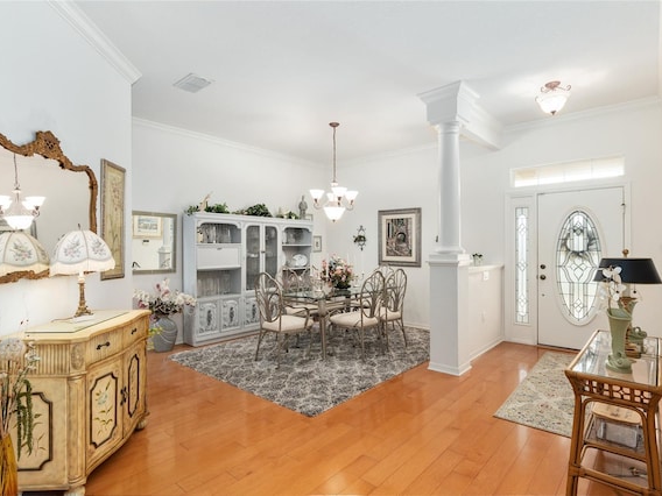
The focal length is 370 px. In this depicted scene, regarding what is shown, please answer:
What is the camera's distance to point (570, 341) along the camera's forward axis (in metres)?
4.74

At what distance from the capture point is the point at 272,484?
2113 millimetres

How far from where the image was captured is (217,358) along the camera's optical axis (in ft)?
14.4

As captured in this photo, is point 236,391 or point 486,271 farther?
point 486,271

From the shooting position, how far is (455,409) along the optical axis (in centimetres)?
307

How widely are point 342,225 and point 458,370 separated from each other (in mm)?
3958

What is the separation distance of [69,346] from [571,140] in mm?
5552

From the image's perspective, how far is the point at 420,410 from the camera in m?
3.04

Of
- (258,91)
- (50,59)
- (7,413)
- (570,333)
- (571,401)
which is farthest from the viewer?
(570,333)

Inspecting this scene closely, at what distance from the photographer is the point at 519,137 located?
5.07 m

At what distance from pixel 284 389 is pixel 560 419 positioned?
7.51ft

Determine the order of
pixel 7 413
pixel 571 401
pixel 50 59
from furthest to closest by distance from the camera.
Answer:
pixel 571 401 → pixel 50 59 → pixel 7 413

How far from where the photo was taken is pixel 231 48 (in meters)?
3.03

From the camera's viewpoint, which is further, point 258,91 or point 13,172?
point 258,91

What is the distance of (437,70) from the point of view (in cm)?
344

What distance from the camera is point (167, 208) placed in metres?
5.10

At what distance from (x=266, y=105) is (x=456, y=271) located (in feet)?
9.32

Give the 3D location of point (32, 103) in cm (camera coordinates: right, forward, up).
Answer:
(-181, 221, 88)

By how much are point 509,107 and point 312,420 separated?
410 centimetres

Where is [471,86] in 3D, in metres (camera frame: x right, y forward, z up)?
(1.46, 3.84, 1.68)

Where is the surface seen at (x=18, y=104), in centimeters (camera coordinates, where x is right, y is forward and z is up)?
(-181, 211, 83)

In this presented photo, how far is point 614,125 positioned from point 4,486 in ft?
20.3

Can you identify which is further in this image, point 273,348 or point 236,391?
point 273,348
